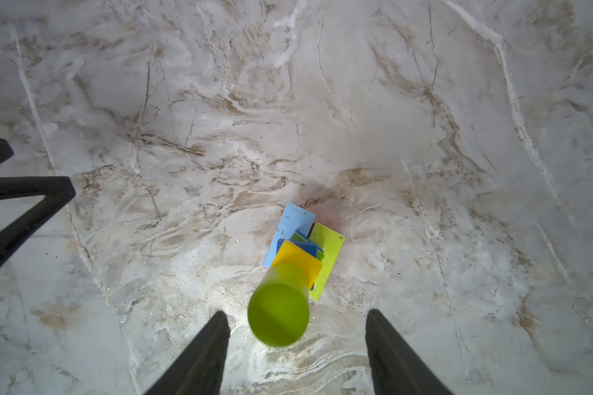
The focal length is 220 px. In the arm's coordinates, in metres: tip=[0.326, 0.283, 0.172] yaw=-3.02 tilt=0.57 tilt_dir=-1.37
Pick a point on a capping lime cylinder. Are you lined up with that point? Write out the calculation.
Capping lime cylinder: pixel (278, 314)
Where the gripper would land: (296, 313)
Gap right in the image: about -0.009 m
Gap up in the image: about -0.001 m
Image right, in the arm's axes = (cos(yaw), sin(yaw)) = (cos(-3.02), sin(-3.02)) = (-0.993, -0.121)
Image up, in the arm's axes = (-sin(yaw), cos(yaw)) = (0.121, -0.993)
Move = gap right * image right + gap up * image up = -0.009 * (-0.993, -0.121) + (-0.001) * (0.121, -0.993) = (0.009, 0.002) m
Target = tip + move = (0.326, 0.283) + (0.009, 0.002) = (0.335, 0.285) m
Length of the move = sqrt(0.009^2 + 0.002^2) = 0.009 m
Lined up (within 0.02 m)? 0.009 < 0.02, so yes
